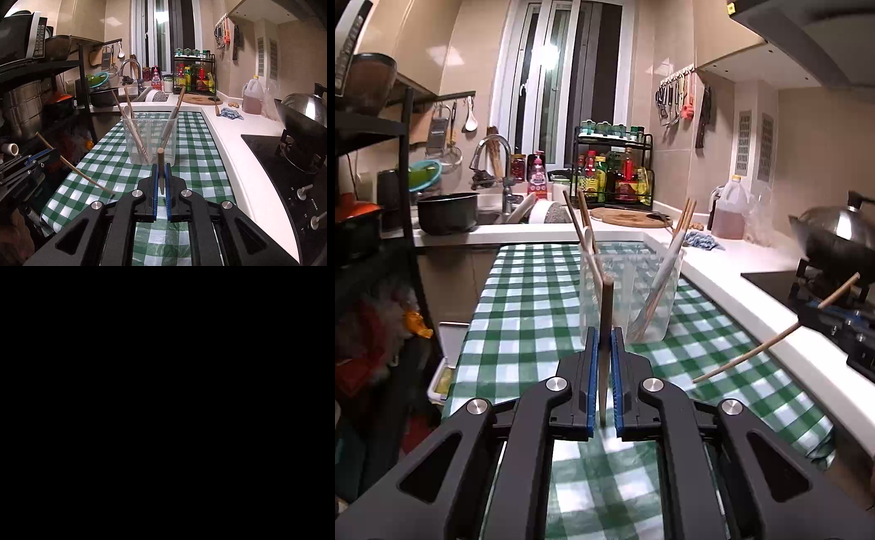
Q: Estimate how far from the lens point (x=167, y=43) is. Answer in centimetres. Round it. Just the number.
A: 119
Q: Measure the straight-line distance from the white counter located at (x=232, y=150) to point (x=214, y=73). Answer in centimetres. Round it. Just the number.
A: 97
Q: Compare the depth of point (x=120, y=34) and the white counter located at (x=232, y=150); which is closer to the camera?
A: white counter located at (x=232, y=150)
